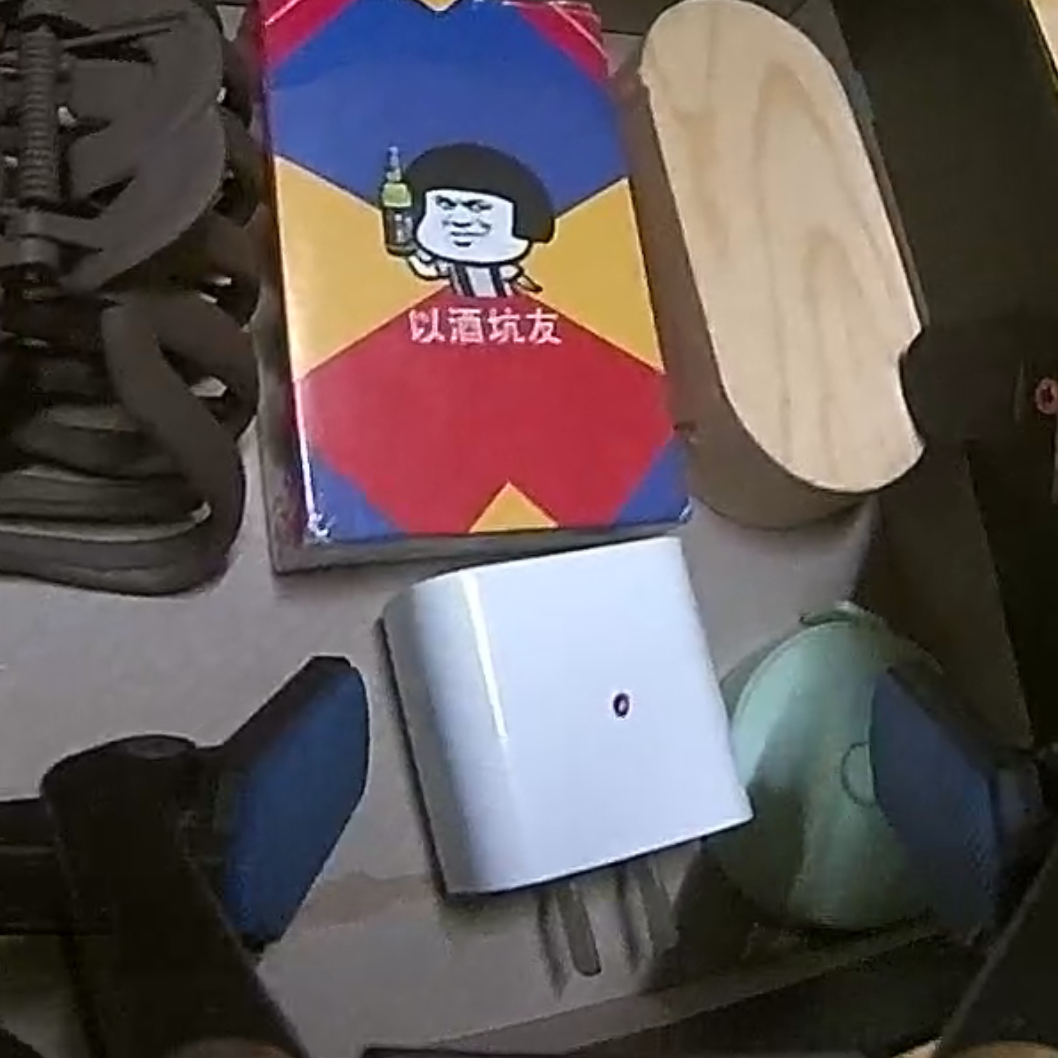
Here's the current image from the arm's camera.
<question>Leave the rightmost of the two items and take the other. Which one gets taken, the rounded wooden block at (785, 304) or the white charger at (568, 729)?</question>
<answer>the white charger</answer>
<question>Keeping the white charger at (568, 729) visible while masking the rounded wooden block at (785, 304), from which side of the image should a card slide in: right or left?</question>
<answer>right</answer>
